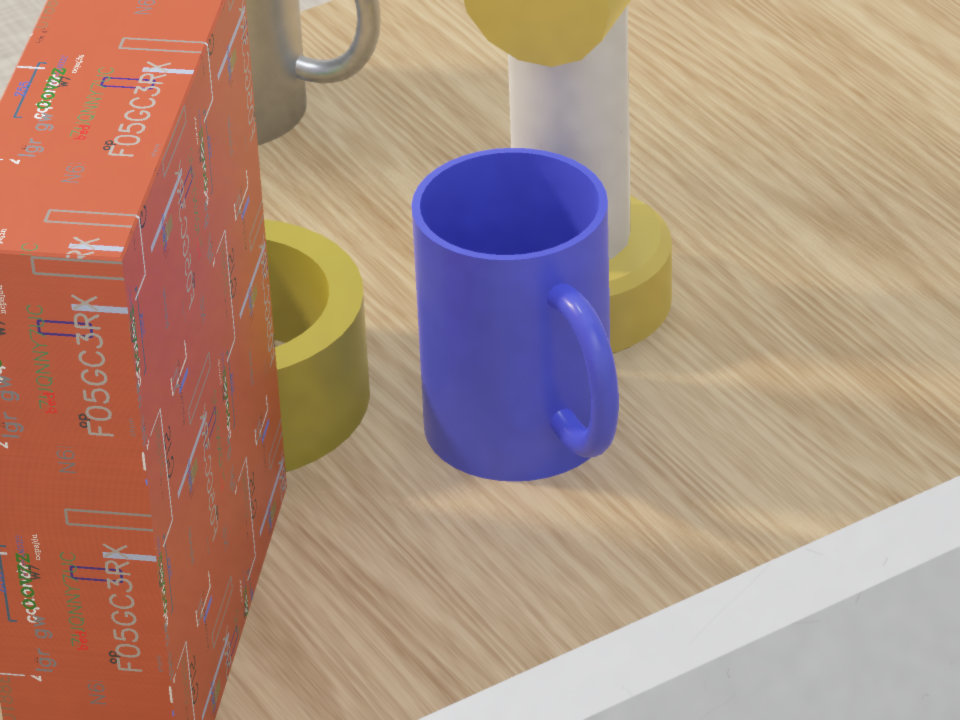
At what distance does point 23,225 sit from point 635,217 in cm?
38.3

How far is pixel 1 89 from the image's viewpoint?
9.234 ft

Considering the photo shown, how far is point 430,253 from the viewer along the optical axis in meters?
1.308

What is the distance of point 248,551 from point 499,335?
119 mm

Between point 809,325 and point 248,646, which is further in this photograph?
point 809,325

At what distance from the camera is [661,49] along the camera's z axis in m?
1.585

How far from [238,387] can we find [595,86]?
19.2 cm

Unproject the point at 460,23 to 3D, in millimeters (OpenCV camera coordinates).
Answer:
(-9, -147, 1607)

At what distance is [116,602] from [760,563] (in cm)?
26.1

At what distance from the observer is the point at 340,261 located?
4.544 feet

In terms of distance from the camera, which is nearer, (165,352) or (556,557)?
(165,352)

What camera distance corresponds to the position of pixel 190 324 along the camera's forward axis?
117.7cm

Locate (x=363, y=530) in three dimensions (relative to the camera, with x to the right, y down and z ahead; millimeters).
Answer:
(-42, 62, 1334)

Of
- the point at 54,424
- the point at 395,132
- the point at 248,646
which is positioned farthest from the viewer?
the point at 395,132

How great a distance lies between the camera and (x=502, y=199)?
4.456 ft

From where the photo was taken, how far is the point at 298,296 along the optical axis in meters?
1.407

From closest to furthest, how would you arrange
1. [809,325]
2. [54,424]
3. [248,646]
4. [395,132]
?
[54,424], [248,646], [809,325], [395,132]

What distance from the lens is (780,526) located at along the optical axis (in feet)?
4.355

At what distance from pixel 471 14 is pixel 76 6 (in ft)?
0.622

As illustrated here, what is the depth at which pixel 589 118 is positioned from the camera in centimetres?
135.9

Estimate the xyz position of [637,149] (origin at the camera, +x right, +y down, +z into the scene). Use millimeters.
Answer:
(65, -87, 1524)

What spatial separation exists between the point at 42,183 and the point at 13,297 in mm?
40
